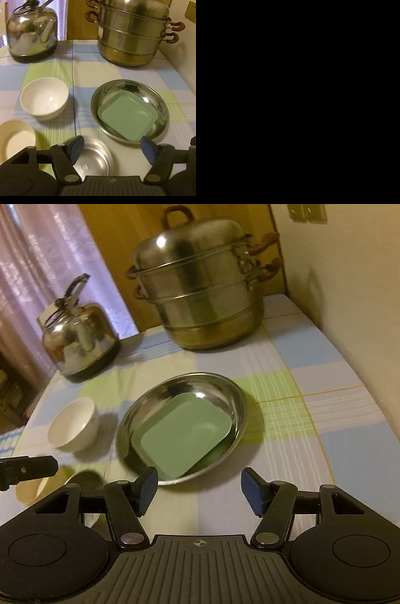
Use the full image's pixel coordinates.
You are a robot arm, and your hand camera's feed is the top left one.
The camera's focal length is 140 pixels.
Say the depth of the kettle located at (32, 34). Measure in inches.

16.6 inches or so.

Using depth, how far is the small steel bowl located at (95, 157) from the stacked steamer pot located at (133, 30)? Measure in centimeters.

Estimated: 38.8 centimeters.

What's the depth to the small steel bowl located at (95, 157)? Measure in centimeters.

I'd estimate 28.4 centimeters.

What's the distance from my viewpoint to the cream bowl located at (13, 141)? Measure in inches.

Somewhere near 11.1 inches.

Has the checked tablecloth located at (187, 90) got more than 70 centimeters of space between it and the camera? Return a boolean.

False

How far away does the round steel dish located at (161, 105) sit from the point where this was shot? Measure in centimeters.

Maybe 36.5 centimeters.

